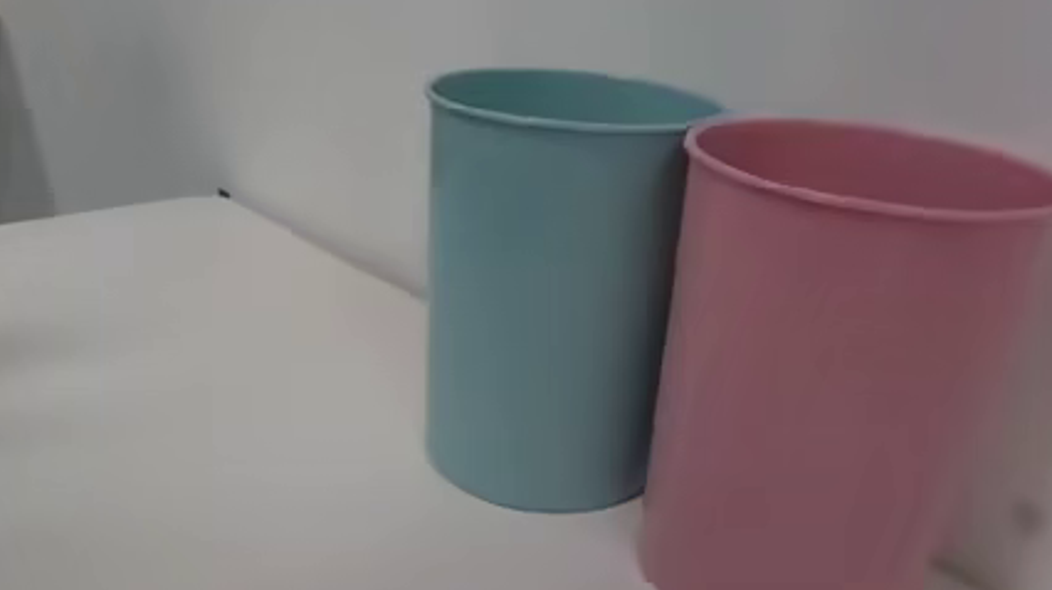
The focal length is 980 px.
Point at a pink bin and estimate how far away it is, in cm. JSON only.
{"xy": [833, 344], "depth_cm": 39.1}
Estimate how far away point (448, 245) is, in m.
0.522
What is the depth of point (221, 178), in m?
1.076
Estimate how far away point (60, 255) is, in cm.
88.4
